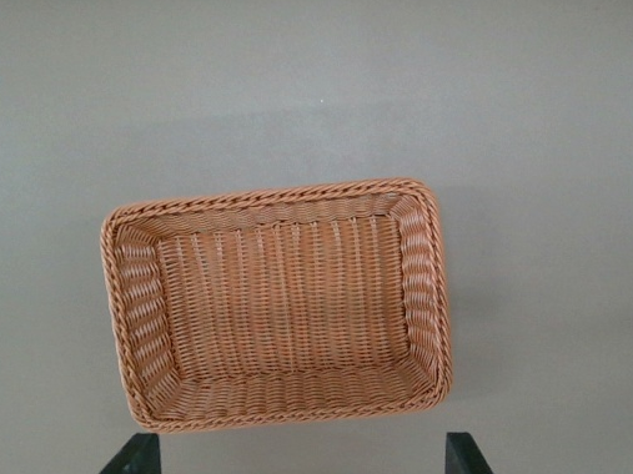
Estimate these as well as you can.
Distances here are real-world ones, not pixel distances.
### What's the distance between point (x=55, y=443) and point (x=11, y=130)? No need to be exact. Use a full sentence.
Measured in 3D, the distance from point (x=55, y=443) to point (x=11, y=130) is 37 centimeters.

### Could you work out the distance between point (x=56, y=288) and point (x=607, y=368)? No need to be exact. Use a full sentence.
As the crow flies, point (x=56, y=288) to point (x=607, y=368) is 65 centimeters.

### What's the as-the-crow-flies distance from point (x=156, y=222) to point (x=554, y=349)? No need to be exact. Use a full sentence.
distance from point (x=156, y=222) to point (x=554, y=349) is roughly 47 centimeters

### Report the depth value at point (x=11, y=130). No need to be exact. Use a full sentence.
The estimated depth of point (x=11, y=130) from the camera is 56 centimeters.

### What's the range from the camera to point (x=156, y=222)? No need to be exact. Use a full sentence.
In camera coordinates, point (x=156, y=222) has a depth of 51 centimeters.

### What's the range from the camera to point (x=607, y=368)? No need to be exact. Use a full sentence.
The scene depth at point (x=607, y=368) is 55 centimeters.

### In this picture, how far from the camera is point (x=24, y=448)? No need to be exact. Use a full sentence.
Point (x=24, y=448) is at a depth of 58 centimeters.

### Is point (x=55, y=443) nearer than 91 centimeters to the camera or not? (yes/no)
Yes.

